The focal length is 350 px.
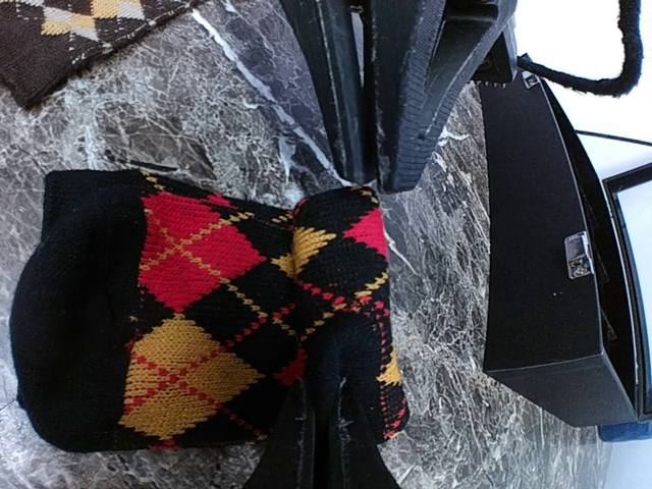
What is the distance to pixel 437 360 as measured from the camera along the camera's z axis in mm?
165

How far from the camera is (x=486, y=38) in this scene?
0.08 m

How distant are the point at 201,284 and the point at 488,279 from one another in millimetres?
198

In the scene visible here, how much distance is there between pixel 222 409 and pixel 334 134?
0.09 meters

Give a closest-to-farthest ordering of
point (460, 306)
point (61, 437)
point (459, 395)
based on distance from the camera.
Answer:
point (61, 437), point (459, 395), point (460, 306)

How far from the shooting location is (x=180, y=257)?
0.10 metres

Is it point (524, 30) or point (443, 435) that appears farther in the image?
point (524, 30)

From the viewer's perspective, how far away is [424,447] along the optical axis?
14.2 cm

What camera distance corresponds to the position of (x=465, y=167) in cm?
25.4

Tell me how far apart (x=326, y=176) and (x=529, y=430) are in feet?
0.79

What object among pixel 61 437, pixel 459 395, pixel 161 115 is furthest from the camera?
pixel 459 395

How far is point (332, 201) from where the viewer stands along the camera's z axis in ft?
0.34

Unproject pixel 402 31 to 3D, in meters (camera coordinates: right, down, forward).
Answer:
(0.018, -0.045, 0.063)

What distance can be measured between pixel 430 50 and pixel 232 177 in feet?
0.28

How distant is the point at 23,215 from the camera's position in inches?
3.11

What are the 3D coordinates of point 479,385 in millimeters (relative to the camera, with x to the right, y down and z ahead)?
(97, 85, 182)

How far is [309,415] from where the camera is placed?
7.2cm

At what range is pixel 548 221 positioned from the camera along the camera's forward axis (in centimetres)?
20.2

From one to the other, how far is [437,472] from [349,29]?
0.19 m

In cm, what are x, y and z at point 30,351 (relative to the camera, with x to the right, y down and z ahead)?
(-6.9, 2.6, 6.2)

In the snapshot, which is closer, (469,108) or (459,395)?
(459,395)

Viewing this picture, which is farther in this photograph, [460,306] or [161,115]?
[460,306]
